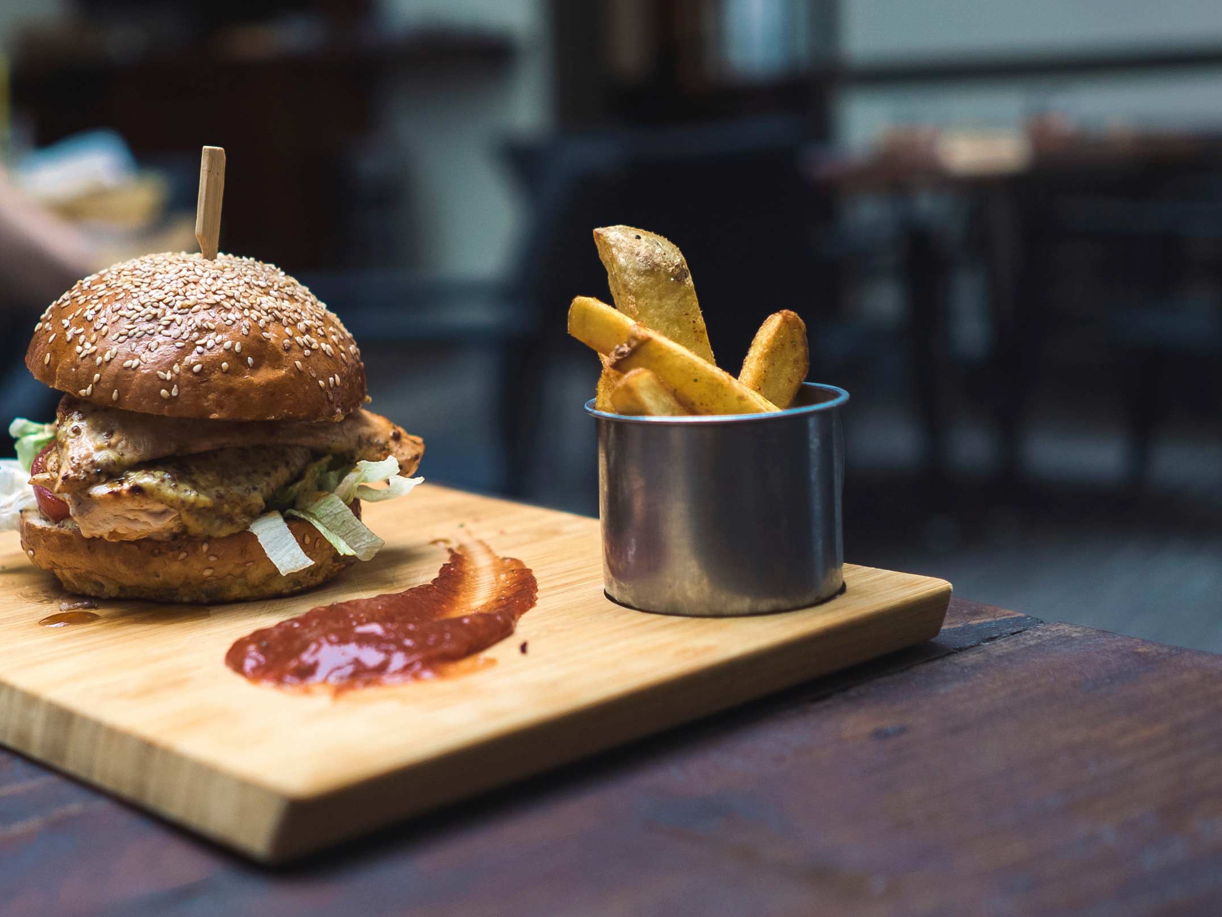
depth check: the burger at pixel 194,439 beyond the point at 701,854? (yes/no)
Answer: yes
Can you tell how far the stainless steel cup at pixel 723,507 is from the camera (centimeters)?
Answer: 62.5 centimeters
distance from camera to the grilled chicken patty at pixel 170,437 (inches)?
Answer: 27.5 inches
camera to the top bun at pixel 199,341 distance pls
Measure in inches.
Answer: 27.0 inches
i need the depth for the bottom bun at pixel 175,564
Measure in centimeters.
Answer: 68.2 centimeters
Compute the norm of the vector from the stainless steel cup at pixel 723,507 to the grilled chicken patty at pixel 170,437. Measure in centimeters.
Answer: 18.4 centimeters
